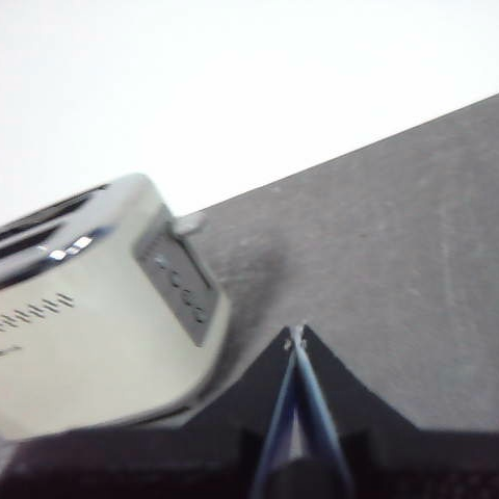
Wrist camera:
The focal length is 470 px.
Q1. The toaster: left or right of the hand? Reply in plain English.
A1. I'm going with left.

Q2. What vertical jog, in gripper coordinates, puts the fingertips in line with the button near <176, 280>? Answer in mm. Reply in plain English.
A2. Shift 97 mm down.

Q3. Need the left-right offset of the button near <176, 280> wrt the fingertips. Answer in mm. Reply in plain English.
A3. My estimate is 102 mm to the left.

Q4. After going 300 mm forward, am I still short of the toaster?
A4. No.

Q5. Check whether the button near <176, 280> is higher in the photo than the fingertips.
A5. Yes.

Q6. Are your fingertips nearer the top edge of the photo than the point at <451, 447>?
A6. Yes.

